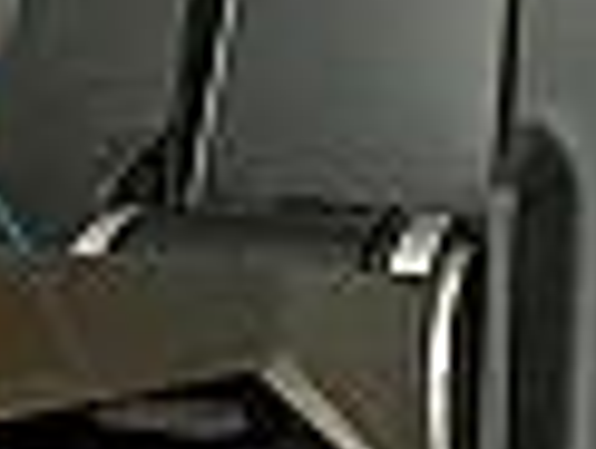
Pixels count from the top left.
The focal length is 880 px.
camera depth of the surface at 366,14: 49 cm.
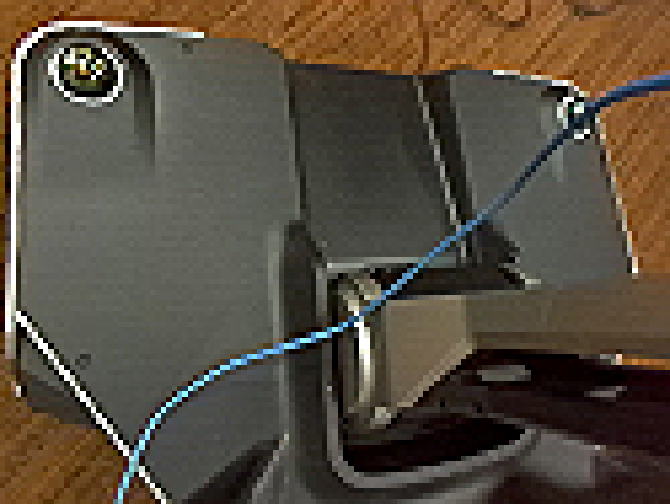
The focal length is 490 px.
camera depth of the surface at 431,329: 31 cm.
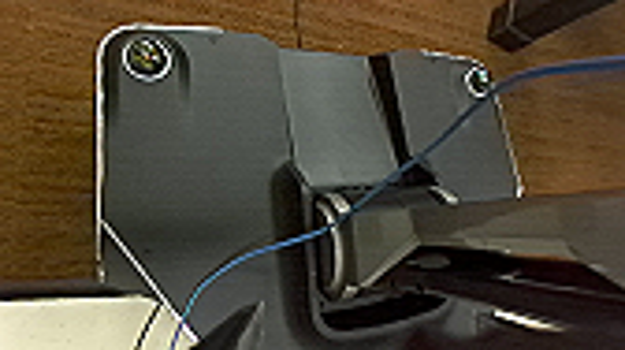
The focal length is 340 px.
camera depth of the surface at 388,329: 42 cm.
